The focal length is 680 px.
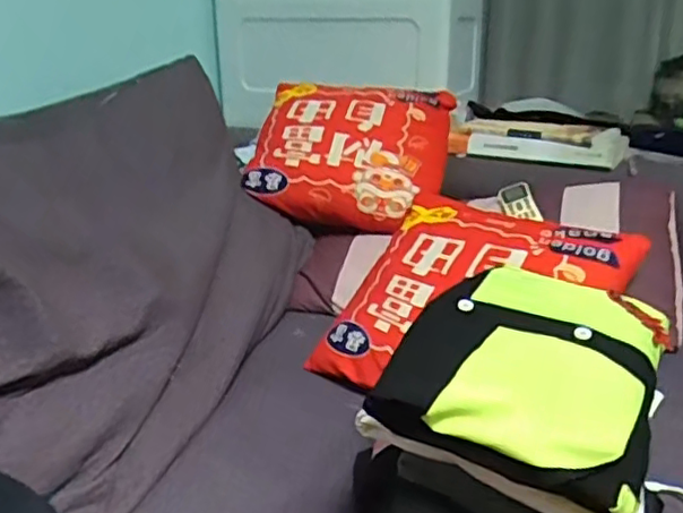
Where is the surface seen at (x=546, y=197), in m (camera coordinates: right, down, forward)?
(0.360, -0.103, 1.198)

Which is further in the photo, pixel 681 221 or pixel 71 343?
pixel 681 221

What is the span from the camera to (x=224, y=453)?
84.6 centimetres

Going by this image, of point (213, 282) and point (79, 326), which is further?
point (213, 282)

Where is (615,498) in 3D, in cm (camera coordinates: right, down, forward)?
(19.7, 17.4, 49.1)

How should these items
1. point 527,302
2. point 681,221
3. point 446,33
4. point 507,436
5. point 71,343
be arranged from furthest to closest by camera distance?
point 446,33
point 681,221
point 71,343
point 527,302
point 507,436

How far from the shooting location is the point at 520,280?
2.377 feet

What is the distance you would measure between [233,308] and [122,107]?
378 mm

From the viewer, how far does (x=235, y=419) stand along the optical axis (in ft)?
2.960

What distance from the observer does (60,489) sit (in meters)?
0.697

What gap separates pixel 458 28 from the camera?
1414 millimetres

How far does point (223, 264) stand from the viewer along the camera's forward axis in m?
1.067

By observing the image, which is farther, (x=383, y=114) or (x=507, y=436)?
(x=383, y=114)

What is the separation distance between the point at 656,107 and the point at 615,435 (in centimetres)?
212.6

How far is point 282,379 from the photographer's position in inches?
38.58

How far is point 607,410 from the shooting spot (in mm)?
537

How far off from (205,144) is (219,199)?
0.101 meters

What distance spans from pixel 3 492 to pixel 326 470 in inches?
14.49

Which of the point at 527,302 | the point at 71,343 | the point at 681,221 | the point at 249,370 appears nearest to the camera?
the point at 527,302

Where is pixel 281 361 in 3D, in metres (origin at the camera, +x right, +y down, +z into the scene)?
(-0.091, 0.158, 1.020)

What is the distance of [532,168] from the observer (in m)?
1.207

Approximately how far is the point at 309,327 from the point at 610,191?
54.6 centimetres

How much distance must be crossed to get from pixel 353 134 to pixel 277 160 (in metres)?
0.136
